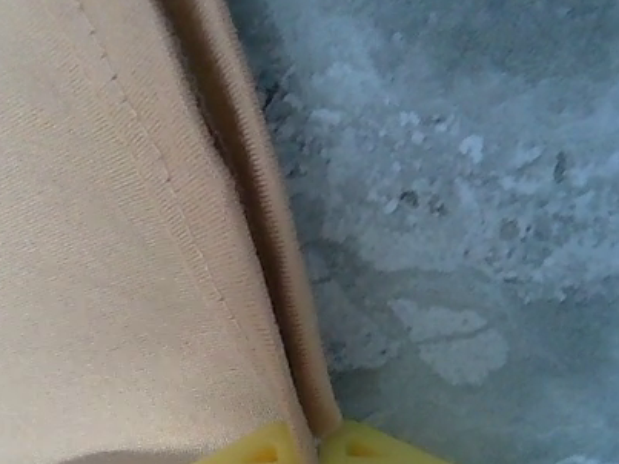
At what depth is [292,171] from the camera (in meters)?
0.081

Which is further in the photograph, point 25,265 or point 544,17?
point 25,265

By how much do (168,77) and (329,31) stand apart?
0.021 meters

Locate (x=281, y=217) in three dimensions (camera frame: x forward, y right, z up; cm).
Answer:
(7.9, -0.4, 0.2)

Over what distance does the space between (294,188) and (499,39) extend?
1.25 inches

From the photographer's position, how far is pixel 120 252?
9.1 cm

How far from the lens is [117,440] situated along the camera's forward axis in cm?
10.6

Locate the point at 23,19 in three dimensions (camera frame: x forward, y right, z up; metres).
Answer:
(0.080, -0.039, 0.029)

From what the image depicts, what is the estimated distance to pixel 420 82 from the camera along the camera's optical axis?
0.072 metres

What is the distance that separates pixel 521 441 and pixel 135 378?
61mm

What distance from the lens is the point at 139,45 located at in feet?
0.251

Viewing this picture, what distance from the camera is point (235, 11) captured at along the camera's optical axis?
75mm

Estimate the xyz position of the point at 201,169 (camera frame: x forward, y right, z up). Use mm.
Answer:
(79, -14, 8)

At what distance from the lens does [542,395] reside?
0.083 metres

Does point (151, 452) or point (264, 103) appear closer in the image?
point (264, 103)

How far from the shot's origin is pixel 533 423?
85 mm

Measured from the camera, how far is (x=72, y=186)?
3.49 inches

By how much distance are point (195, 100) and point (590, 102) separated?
0.048m

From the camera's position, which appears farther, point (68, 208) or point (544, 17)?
point (68, 208)

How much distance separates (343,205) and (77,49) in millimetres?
41

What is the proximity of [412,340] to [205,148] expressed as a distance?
0.039 metres
